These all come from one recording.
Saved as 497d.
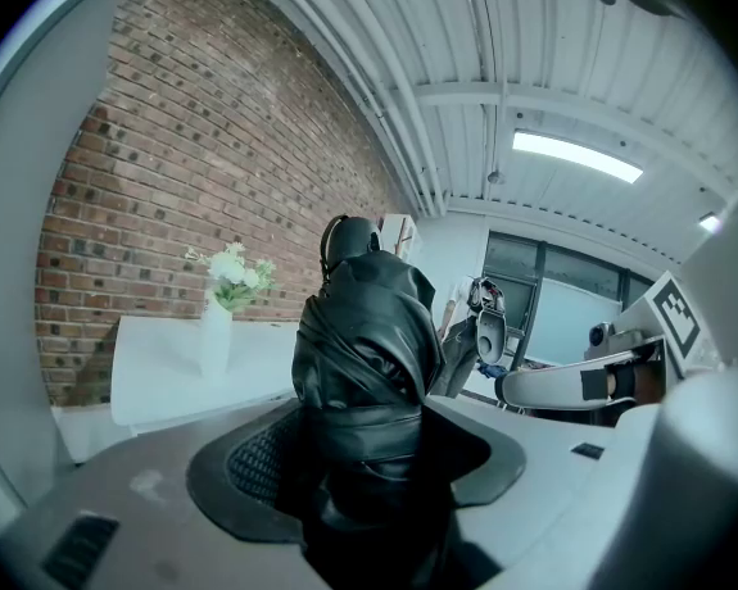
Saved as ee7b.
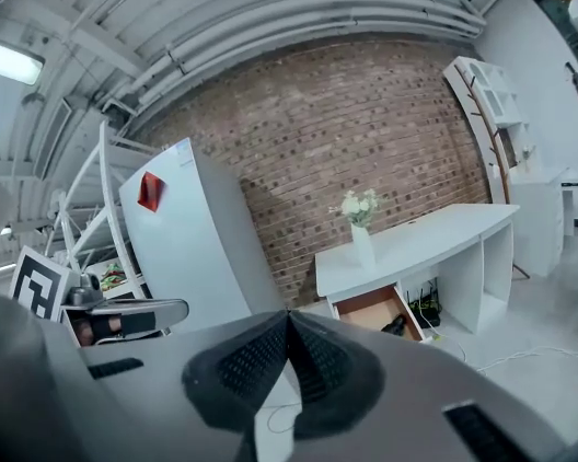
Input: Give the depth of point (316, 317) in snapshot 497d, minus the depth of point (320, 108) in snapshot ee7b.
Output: -94.3 cm.
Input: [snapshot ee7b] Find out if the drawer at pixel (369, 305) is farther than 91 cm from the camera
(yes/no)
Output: No.
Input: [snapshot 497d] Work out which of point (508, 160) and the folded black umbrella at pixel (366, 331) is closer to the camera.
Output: The folded black umbrella at pixel (366, 331).
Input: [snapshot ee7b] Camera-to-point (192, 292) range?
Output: 63.0 cm.
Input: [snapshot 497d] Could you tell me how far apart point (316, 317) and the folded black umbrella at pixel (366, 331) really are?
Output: 2.8 cm.
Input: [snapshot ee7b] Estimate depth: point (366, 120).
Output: 101.7 cm.
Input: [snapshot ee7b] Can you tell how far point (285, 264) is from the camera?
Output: 120.8 cm.
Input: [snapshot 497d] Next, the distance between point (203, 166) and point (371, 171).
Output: 140.3 cm.
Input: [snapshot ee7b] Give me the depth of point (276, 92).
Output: 104.8 cm.
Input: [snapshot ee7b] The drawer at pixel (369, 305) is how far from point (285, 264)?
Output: 66.1 cm.
